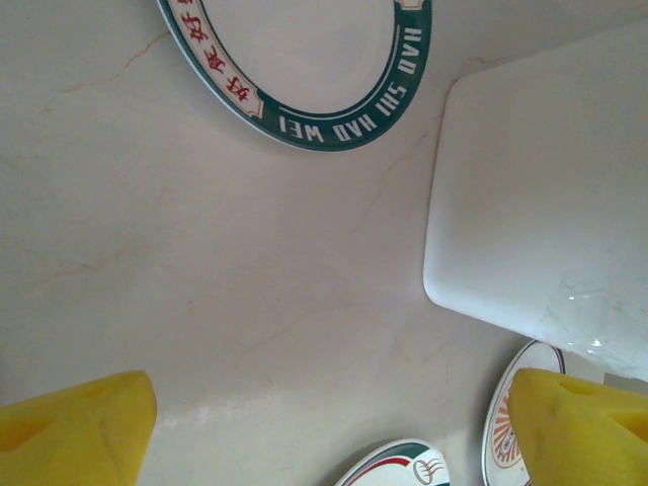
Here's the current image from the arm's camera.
pre-approach fingertip alignment for the green-rimmed plate @ column 334, row 127 - right: 0.3 cm and up: 3.2 cm
range to the green-rimmed plate @ column 334, row 127 - 23.2 cm
